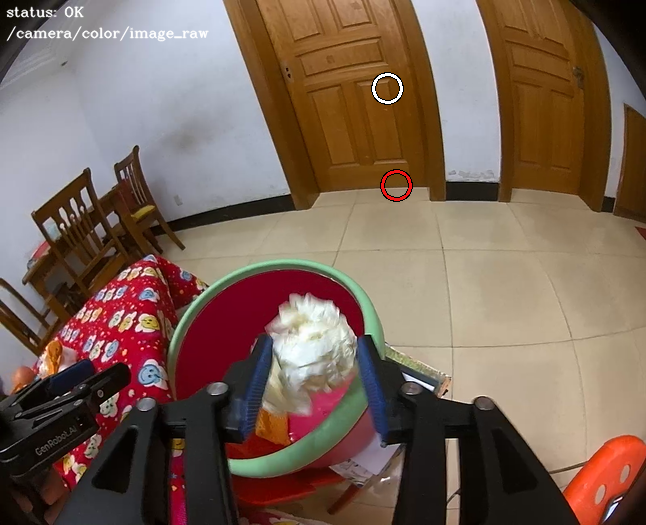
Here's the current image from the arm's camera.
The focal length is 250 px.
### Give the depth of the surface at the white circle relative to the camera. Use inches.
44.0in

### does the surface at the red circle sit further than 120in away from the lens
no

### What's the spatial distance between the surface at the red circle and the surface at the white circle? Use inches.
26.3in

